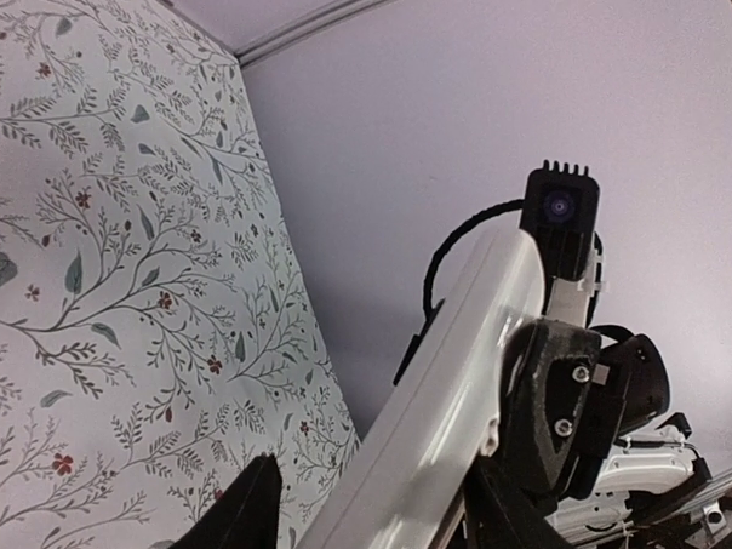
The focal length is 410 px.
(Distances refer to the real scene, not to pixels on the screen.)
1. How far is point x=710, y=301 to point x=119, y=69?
~86.8 cm
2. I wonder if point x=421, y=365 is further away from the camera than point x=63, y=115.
no
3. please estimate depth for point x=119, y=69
~31.6 cm
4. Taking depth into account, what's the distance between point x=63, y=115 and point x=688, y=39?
~89.0 cm
